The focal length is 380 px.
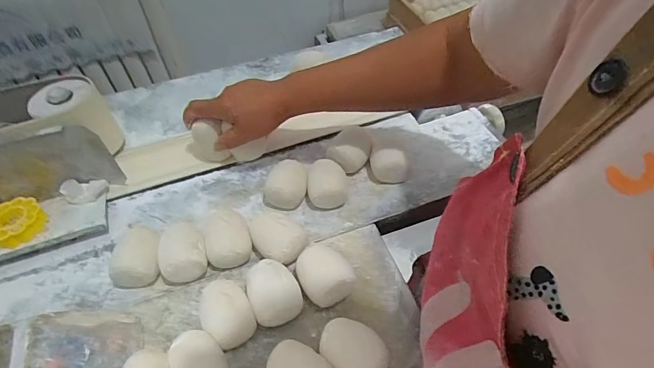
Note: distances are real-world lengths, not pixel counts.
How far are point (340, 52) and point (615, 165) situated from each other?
1.962ft

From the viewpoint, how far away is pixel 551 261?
0.691 feet

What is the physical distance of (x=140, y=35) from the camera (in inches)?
45.36

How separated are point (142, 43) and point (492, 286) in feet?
4.090

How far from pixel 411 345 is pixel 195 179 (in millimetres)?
347

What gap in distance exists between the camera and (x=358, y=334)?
360 millimetres

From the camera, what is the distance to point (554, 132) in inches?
9.11

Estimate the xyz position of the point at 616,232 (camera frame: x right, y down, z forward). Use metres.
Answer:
(0.140, 0.023, 0.185)

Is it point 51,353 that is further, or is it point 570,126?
point 51,353

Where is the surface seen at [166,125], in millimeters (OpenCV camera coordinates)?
(-251, -92, 599)

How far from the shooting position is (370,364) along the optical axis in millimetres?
338

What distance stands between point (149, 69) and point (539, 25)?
125.0 cm

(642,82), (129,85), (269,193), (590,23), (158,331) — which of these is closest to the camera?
(642,82)

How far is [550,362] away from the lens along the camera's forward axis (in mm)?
213

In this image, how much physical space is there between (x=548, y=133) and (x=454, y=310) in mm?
160

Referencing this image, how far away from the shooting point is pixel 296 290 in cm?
39.6

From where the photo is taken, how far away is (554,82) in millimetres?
254

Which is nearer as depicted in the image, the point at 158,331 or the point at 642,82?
the point at 642,82

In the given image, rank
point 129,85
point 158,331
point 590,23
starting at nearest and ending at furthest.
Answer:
point 590,23, point 158,331, point 129,85

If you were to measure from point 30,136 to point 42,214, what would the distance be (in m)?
0.102

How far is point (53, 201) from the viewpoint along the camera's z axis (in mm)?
492

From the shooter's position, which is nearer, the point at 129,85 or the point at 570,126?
the point at 570,126

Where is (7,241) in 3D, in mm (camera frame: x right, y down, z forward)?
(-371, 67, 444)
